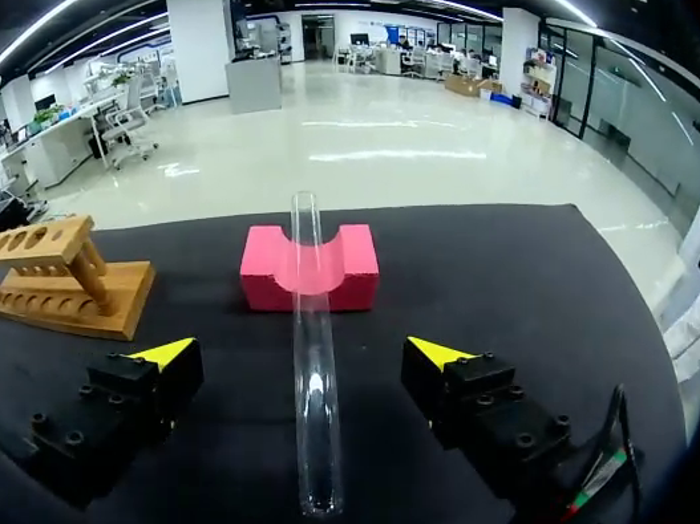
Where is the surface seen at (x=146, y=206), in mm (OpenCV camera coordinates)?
(-1440, -387, 1597)

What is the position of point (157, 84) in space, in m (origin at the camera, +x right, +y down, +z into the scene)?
(-3.281, -3.140, 3.316)

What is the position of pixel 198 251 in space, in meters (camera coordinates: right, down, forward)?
(-0.126, -0.008, 0.210)

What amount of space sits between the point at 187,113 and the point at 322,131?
2.483m

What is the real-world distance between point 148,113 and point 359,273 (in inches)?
211.08

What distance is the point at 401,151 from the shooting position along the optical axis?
235.0 centimetres

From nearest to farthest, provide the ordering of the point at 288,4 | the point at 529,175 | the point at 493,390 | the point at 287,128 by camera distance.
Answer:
the point at 493,390
the point at 529,175
the point at 287,128
the point at 288,4

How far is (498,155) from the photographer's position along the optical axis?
8.381 feet

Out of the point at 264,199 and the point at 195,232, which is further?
the point at 264,199

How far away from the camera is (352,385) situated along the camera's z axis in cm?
14.6

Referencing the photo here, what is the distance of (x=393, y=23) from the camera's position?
474.4cm

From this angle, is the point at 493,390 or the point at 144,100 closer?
the point at 493,390

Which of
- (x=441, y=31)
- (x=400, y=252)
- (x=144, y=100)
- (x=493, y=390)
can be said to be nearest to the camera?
(x=493, y=390)

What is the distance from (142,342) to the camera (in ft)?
0.473

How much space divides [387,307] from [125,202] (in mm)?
2300

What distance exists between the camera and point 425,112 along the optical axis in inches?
130.15

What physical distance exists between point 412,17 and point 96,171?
7064 millimetres

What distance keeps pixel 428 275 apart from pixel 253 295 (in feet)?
0.422

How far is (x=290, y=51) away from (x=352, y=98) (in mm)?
2958

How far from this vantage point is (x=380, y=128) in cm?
277.6

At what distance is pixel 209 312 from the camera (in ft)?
0.558

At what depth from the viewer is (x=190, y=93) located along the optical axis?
11.779 feet

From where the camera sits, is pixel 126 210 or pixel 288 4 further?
pixel 288 4
